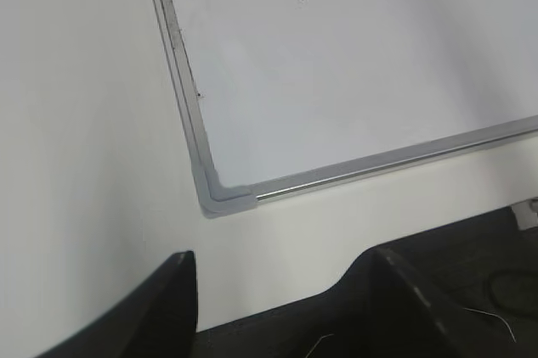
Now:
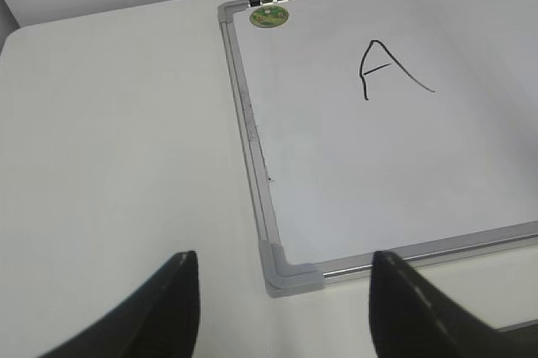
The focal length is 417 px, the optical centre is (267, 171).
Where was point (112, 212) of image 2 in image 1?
[24, 136]
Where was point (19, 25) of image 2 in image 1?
out of view
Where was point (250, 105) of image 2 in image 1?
[171, 1]
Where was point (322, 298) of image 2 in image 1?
[255, 218]
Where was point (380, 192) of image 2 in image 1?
[311, 108]
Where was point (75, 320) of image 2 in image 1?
[4, 254]
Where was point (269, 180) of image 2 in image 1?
[199, 96]
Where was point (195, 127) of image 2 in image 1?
[107, 29]
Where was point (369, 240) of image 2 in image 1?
[299, 160]
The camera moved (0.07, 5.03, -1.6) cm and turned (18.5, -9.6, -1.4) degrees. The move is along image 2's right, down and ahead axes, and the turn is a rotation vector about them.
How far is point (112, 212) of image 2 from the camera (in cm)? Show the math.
Match in image 1: (24, 136)
Lens distortion: small
Without the rotation = (24, 136) rotated by (-18.5, 9.6, 1.4) degrees = (105, 265)
Parallax in y = 265 - 212 = 53 px
Pixels from centre = 265 - 171 = 94 px
Depth = (focal length * move down - pixels from centre * move ahead) / parallax = (417 * 5.03 - 94 * (-1.6)) / 53 = (2097.51 - (-150.4)) / 53 = 2247.91 / 53 = 42.4 cm
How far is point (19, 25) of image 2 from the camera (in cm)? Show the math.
Match in image 1: out of view, so can't triangulate
Depth: about 69.2 cm
